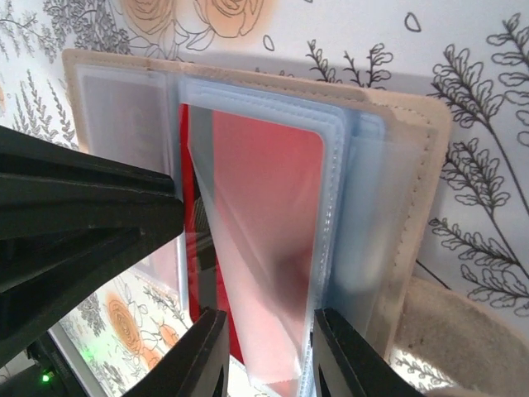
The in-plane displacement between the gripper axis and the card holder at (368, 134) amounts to 2cm right and 5cm up.
